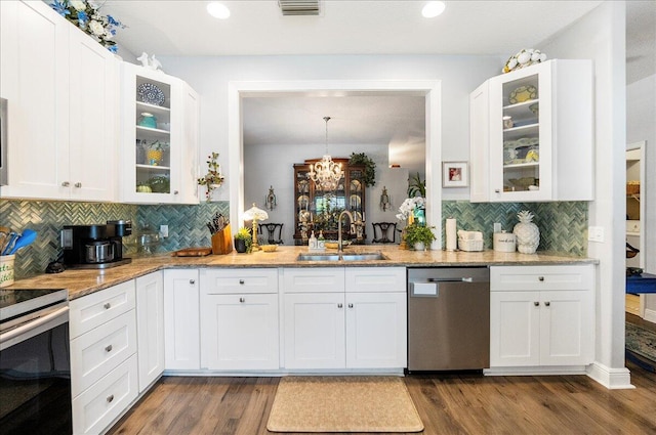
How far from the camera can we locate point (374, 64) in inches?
120

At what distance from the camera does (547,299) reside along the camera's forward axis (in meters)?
2.41

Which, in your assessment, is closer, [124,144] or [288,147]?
[124,144]

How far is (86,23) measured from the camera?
210cm

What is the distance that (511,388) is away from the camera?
7.59ft

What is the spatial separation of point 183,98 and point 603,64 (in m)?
3.25

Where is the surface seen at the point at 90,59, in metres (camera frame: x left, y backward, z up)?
(1.53, -2.09, 1.02)

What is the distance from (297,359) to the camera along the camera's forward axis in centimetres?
241

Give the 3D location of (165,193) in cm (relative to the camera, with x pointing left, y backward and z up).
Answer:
(131, -262, 19)

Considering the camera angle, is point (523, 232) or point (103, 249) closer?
point (103, 249)

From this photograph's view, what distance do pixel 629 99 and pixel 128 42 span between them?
544 centimetres

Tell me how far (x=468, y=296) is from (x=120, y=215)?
294 centimetres

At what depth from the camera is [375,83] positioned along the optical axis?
3.04 meters

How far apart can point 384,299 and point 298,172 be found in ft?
15.5

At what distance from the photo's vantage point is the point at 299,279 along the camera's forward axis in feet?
7.95

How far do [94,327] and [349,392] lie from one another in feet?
5.27

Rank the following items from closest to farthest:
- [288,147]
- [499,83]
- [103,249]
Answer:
[103,249] < [499,83] < [288,147]

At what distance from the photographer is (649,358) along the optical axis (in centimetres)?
275

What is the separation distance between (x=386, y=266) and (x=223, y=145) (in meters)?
1.88

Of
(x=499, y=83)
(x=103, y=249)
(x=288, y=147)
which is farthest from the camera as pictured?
(x=288, y=147)

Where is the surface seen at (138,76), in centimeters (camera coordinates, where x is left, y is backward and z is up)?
(144, -248, 108)

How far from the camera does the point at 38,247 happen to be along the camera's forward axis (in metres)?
2.07

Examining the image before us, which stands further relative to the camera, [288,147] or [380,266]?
[288,147]
